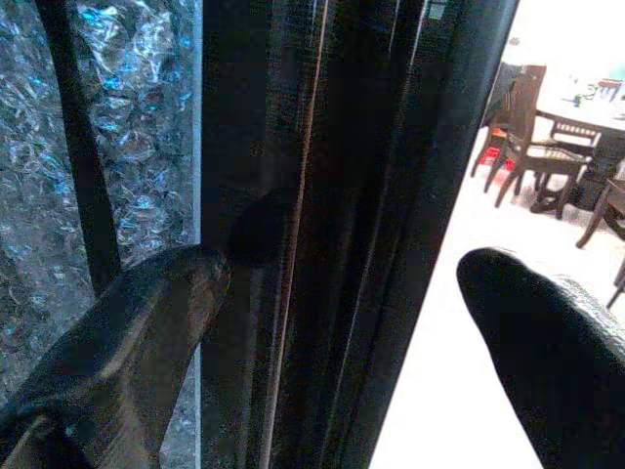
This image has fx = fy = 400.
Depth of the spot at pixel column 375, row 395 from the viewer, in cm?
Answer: 16.5
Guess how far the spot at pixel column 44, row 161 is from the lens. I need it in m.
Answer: 0.114
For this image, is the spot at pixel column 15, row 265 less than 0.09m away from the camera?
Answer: No
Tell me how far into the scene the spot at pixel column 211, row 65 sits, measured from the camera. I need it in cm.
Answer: 9.2
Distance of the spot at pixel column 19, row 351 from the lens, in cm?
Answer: 14.9
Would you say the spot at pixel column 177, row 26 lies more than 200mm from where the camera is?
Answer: No
